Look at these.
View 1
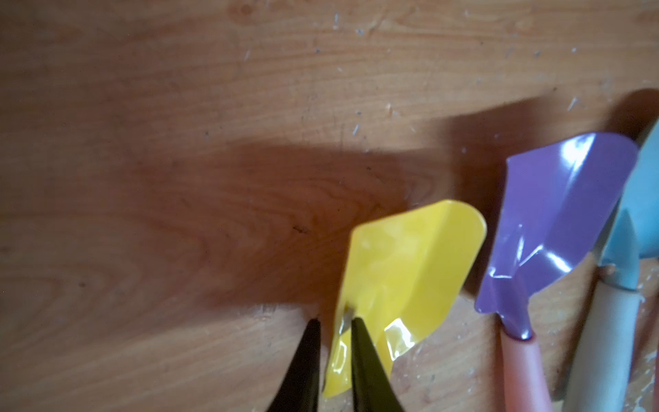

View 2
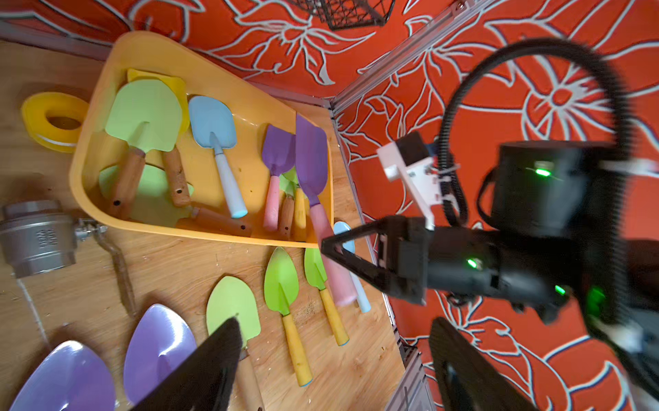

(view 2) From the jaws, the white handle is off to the left as seen in the photo.
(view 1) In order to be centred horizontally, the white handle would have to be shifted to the left.
